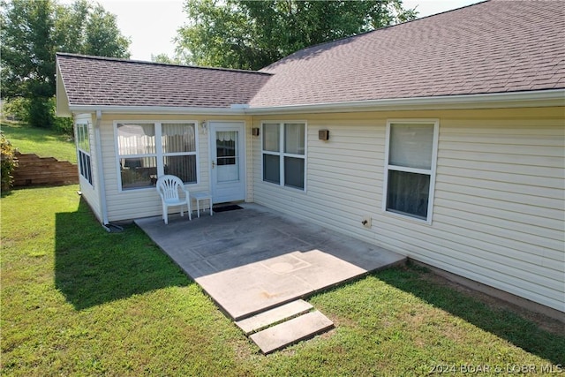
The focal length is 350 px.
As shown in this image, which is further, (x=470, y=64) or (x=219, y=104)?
(x=219, y=104)

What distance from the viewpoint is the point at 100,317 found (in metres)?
3.60

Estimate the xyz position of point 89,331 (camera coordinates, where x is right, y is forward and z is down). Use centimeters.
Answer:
(-187, 337, 139)

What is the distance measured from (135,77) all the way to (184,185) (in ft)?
8.88

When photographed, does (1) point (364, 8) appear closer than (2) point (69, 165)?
No

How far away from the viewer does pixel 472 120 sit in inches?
168

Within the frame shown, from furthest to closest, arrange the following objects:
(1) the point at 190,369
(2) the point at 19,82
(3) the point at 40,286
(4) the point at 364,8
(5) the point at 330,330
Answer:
(2) the point at 19,82 → (4) the point at 364,8 → (3) the point at 40,286 → (5) the point at 330,330 → (1) the point at 190,369

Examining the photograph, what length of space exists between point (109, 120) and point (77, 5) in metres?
29.6

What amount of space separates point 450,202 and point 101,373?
4320mm

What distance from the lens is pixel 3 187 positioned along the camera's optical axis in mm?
9828

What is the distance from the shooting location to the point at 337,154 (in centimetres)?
617

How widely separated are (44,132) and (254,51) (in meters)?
14.7

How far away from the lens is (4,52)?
982 inches

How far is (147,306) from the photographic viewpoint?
12.5 ft

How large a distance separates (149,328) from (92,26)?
108ft

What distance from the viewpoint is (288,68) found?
33.3 ft

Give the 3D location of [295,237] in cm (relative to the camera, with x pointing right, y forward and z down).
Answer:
(22, 603, 86)

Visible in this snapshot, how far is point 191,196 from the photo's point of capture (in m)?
7.45

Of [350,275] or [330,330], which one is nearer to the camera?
[330,330]

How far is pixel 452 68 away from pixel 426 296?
3.16 m

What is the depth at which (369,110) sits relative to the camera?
5.23 metres

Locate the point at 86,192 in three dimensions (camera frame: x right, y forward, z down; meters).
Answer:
(-5.00, 8.86, 0.11)

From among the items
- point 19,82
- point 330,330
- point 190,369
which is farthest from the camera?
point 19,82
